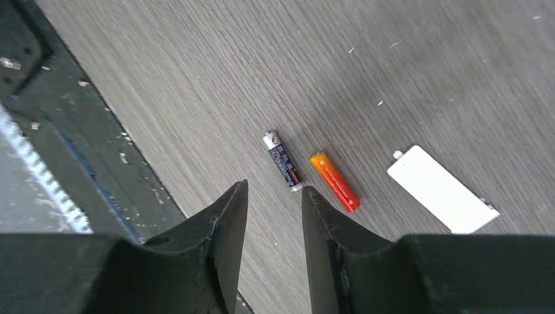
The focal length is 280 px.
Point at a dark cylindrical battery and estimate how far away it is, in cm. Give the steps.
Position in the image: (283, 160)
Opposite edges: (267, 132), (297, 190)
Size in pixels = √((297 - 267)² + (190 - 132)²) = 65 px
Real size ≈ 4.3 cm
Distance = focal length · real size / size in pixels = 280 · 4.3 / 65 = 18.5 cm
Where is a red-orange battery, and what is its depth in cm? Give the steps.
Position in the image: (334, 181)
Opposite edges: (315, 154), (356, 209)
Size in pixels = √((356 - 315)² + (209 - 154)²) = 69 px
Real size ≈ 4.3 cm
Distance = focal length · real size / size in pixels = 280 · 4.3 / 69 = 17.4 cm
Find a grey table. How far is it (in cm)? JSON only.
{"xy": [196, 78], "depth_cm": 19.6}
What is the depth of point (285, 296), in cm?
22.5
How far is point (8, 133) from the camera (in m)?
0.27
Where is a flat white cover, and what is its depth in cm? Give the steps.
Position in the image: (442, 190)
Opposite edges: (393, 154), (481, 227)
Size in pixels = √((481 - 393)² + (227 - 154)²) = 114 px
Real size ≈ 6.6 cm
Distance = focal length · real size / size in pixels = 280 · 6.6 / 114 = 16.2 cm
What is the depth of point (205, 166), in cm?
21.4
